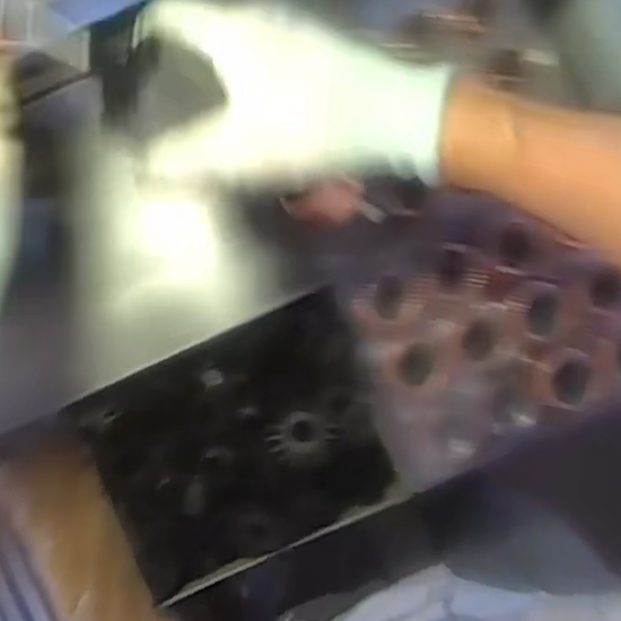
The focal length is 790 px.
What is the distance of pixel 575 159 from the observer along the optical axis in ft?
1.105

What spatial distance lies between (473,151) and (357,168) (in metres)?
0.050

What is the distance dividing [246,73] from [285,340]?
0.858ft

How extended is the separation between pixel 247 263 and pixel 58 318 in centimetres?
14.9

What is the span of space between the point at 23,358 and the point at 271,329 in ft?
0.605

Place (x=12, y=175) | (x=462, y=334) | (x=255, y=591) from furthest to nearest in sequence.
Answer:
(x=255, y=591) → (x=462, y=334) → (x=12, y=175)

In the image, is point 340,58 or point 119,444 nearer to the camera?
point 340,58

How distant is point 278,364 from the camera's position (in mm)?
578

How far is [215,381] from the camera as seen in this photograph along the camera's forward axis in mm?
580

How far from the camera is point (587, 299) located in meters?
0.527

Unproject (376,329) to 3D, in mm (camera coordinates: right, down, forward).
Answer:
(43, 12, 525)

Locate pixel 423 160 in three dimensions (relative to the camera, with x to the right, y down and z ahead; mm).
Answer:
(49, -64, 344)

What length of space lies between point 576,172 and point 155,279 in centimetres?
31.5

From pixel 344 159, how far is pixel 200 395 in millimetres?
282

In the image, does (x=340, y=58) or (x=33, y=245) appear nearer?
(x=340, y=58)

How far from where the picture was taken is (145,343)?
0.560 meters

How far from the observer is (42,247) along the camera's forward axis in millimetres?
576

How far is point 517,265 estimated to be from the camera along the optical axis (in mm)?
525

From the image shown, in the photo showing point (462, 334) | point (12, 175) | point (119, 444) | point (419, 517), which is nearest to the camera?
point (12, 175)

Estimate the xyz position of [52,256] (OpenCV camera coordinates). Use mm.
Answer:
(-192, -40, 579)

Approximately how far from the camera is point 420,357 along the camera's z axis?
52.6 centimetres

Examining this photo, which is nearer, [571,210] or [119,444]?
[571,210]

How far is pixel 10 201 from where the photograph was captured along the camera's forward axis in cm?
41.0
